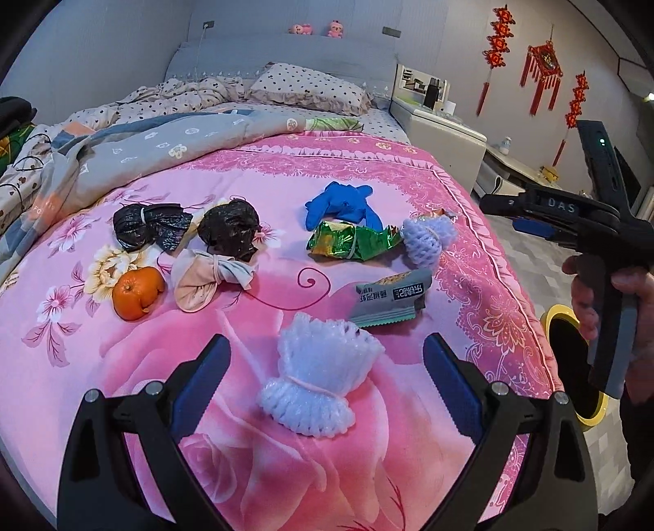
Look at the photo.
what is distance of the spot at pixel (239, 399) to the camera
(a) 27.6 cm (b) 50.6 cm (c) 8.2 cm (d) 15.1 cm
(d) 15.1 cm
From the camera, how far is the spot at pixel (128, 284)?
(a) 25.9 cm (b) 17.7 cm (c) 37.8 cm
(b) 17.7 cm
How far is the spot at pixel (425, 60) from where the picture was taken?
(a) 77.6 cm (b) 152.7 cm
(b) 152.7 cm
What is the depth value of the spot at pixel (230, 429)?
(a) 5.3 cm (b) 8.3 cm (c) 13.1 cm
(c) 13.1 cm
